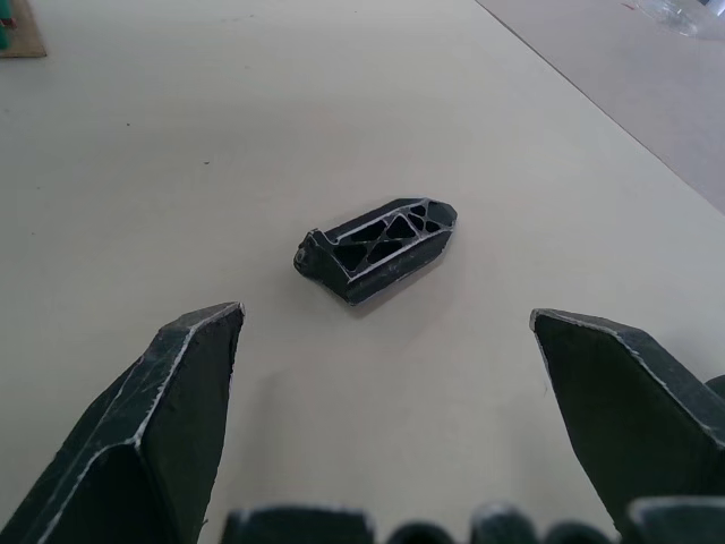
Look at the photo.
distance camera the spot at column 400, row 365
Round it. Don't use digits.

Six inches.

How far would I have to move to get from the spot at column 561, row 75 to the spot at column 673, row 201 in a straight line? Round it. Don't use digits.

Five inches.

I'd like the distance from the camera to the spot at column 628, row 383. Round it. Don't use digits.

Three inches.

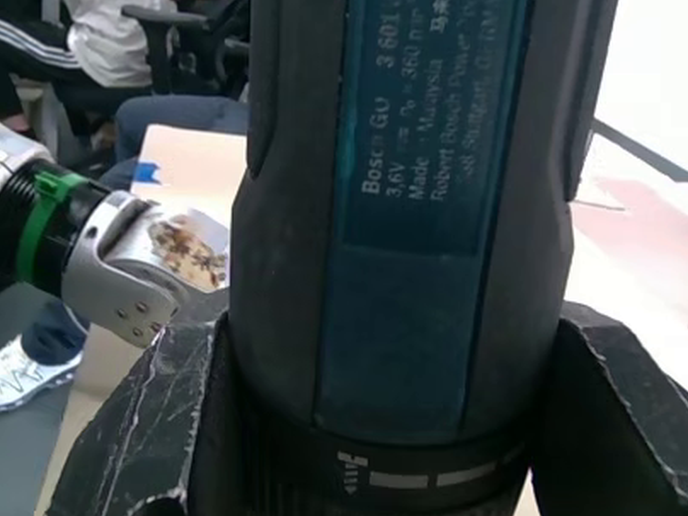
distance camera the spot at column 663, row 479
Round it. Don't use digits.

Two inches.

